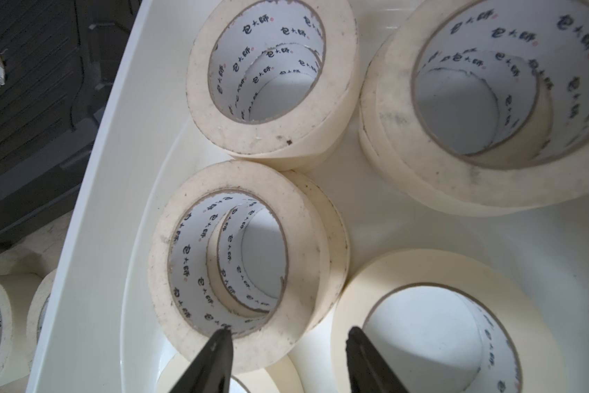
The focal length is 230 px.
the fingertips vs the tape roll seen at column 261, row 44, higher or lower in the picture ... lower
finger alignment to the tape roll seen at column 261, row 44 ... left by 2.1 centimeters, up by 11.3 centimeters
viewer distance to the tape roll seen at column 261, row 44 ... 18.2 centimeters
